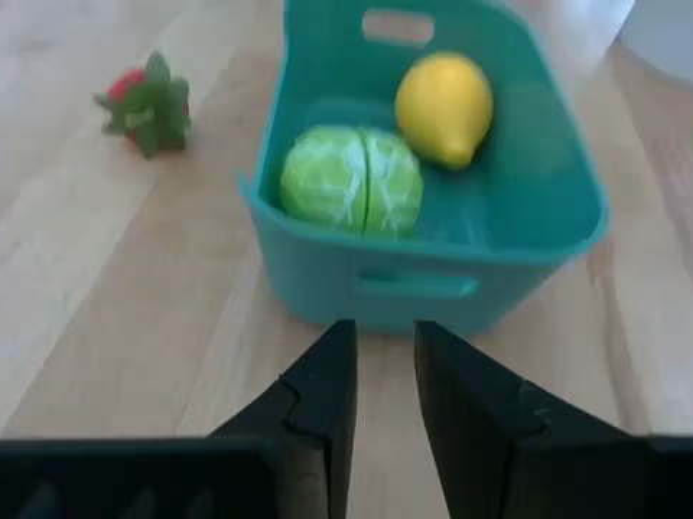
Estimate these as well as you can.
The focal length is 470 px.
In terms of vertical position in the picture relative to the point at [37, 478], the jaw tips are further up.
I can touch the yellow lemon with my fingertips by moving 1.2 inches right, 2.1 inches up and 4.4 inches forward.
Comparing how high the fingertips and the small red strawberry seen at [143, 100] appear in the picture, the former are lower.
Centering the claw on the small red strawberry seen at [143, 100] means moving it 3.7 inches left and 2.1 inches up.
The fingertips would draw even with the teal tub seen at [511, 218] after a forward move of 3.3 inches.
